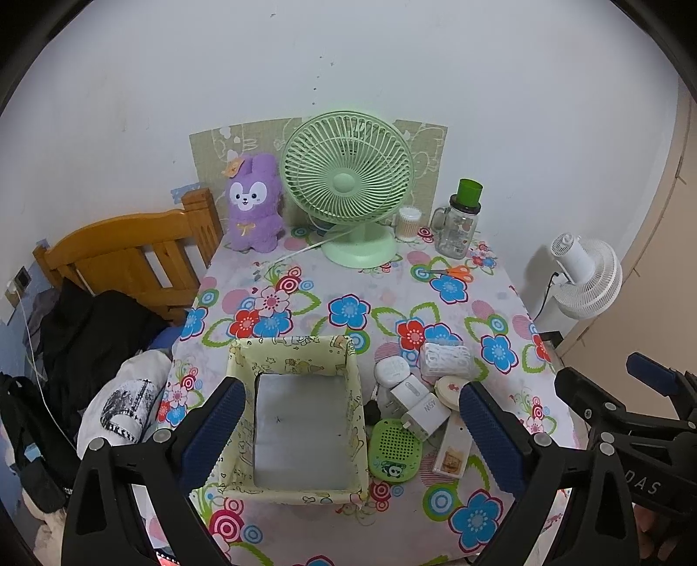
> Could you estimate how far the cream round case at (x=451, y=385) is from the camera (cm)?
36.8
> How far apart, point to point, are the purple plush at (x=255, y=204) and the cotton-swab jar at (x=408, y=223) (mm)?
351
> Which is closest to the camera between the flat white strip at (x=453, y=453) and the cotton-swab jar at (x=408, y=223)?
flat white strip
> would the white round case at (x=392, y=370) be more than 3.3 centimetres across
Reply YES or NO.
YES
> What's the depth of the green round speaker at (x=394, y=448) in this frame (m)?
0.323
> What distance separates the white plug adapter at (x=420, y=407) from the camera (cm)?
33.8
